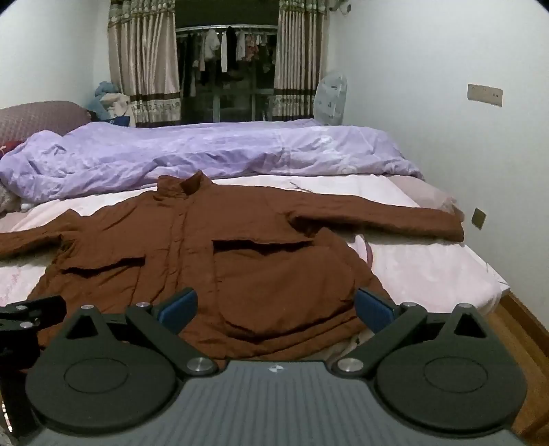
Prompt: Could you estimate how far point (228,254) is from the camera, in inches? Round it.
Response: 17 inches

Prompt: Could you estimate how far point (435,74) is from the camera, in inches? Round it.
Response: 46 inches

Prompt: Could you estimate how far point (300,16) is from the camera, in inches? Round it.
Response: 84 inches

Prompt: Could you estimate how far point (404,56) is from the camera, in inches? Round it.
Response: 54 inches

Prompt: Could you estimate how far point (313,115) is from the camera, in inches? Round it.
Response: 106 inches

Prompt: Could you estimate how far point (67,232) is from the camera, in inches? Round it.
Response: 17 inches

